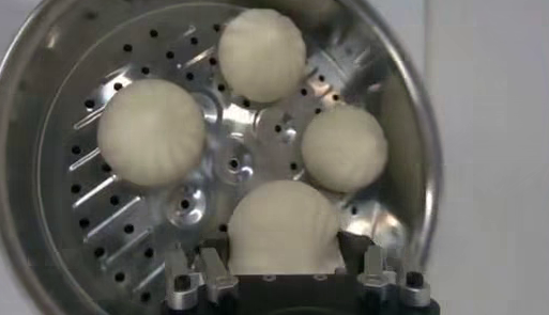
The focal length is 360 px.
**Question:** How far is the steamer at [12, 119] from me, looking through this camera, in millimetres? Reply in plain English.
**Answer:** Approximately 192 mm.

**Question:** The spot at pixel [150, 124] — depth, in millimetres? Reply in plain English.
**Answer:** It's roughly 230 mm from the lens.

**Question:** The spot at pixel [272, 88] — depth, in millimetres? Reply in plain English.
**Answer:** The camera is 283 mm from the spot at pixel [272, 88].

**Question:** Estimate, in the real 3D scene, the distance from the spot at pixel [488, 58] to the steamer at [12, 119]. (Unit: millimetres) Reply in plain English.
**Answer:** 514 mm or so.

**Question:** Quick one: depth of the spot at pixel [461, 71], in millimetres? Reply in plain English.
**Answer:** Estimated at 499 mm.

**Question:** Which has more distance from the camera: the spot at pixel [488, 58] or the spot at pixel [374, 108]? Reply in plain English.
**Answer:** The spot at pixel [488, 58] is farther.

**Question:** Roughly how far is the spot at pixel [272, 88] from the spot at pixel [389, 61] in the actual scene, in millimetres? Reply in plain English.
**Answer:** roughly 103 mm

